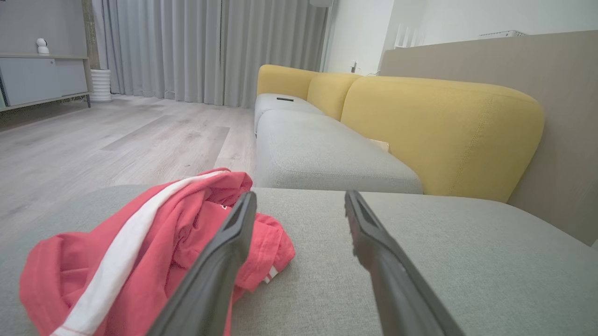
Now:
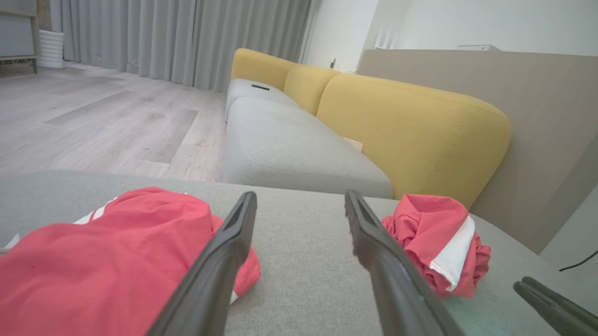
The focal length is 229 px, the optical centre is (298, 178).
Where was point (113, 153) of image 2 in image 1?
[160, 171]
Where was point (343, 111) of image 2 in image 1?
[366, 114]
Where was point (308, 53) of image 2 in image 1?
[328, 62]
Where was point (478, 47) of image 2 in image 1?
[501, 34]
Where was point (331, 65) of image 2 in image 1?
[352, 70]
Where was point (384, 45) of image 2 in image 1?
[404, 44]
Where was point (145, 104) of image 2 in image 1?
[183, 126]
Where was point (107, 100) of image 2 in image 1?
[150, 125]
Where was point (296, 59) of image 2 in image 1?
[317, 69]
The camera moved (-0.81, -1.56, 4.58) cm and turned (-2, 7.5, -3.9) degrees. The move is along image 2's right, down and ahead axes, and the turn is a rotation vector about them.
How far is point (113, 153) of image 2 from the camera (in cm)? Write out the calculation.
Match in image 1: (160, 171)
Lens distortion: small
Without the rotation = (160, 171) rotated by (2, -7.5, 3.9) degrees = (116, 151)
Parallax in x = 116 - 113 = 3 px, too small to triangulate
Depth ≈ 109.9 cm
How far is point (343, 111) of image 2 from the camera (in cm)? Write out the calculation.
Match in image 1: (366, 114)
Lens distortion: small
Without the rotation = (366, 114) rotated by (2, -7.5, 3.9) degrees = (339, 111)
Parallax in x = 339 - 343 = -4 px, too small to triangulate
Depth ≈ 133.2 cm
